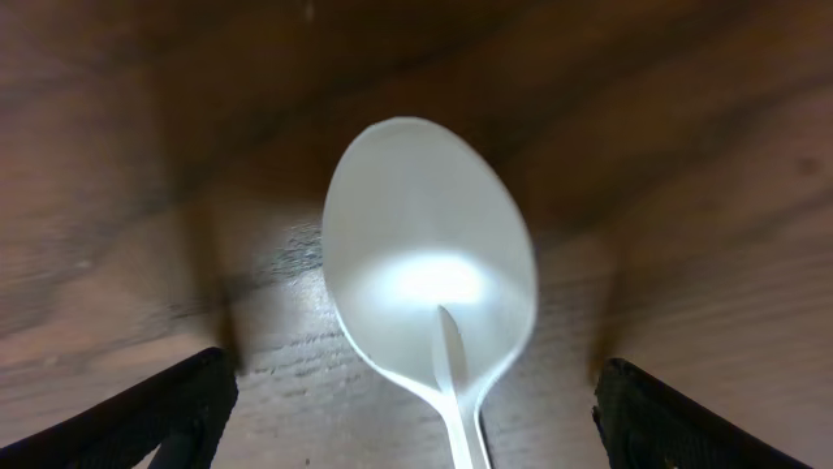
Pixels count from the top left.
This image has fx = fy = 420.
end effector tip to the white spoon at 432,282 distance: 1.1 in
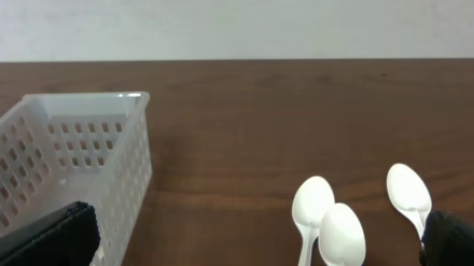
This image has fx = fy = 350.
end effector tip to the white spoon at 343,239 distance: 8.3 in
